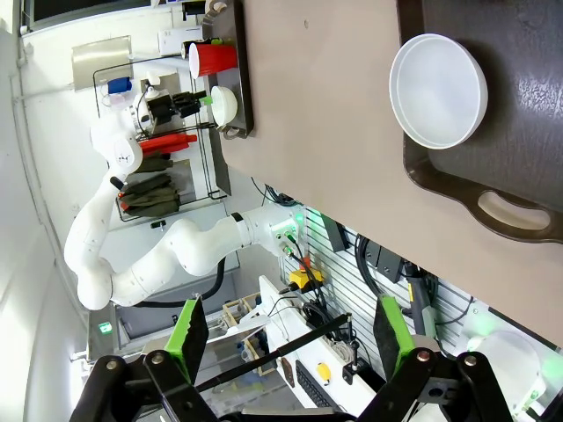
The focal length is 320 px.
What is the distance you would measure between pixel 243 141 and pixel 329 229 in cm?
34.9

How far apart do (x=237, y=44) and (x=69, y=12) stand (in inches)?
126.83

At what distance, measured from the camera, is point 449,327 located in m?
0.56

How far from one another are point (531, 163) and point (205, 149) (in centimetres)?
402.1

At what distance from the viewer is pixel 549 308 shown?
0.25 meters

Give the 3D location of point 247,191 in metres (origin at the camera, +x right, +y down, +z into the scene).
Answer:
(-0.386, -0.289, 3.543)

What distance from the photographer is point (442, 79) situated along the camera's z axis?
0.30 metres

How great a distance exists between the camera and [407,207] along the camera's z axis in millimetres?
416

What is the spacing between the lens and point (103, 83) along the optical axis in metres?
2.87

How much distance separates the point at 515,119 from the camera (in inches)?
9.47

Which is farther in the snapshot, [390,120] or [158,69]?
[158,69]

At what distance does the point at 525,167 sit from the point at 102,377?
0.35 m

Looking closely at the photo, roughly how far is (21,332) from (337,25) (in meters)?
2.83

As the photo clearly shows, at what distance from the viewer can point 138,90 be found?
3.12 metres

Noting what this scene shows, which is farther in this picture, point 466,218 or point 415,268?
point 415,268

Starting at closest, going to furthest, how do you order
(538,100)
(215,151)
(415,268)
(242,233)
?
(538,100) → (415,268) → (242,233) → (215,151)

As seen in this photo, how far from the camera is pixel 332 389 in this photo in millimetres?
973

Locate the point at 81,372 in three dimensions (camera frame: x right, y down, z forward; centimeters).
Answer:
(-208.9, 161.5, 257.5)

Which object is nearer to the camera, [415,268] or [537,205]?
[537,205]

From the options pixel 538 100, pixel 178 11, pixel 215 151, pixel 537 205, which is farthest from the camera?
pixel 215 151

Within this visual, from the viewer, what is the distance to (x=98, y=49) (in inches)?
105.98

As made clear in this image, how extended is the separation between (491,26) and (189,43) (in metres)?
0.76

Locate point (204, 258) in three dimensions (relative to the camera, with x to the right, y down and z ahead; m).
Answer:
(-0.221, 0.119, 0.887)
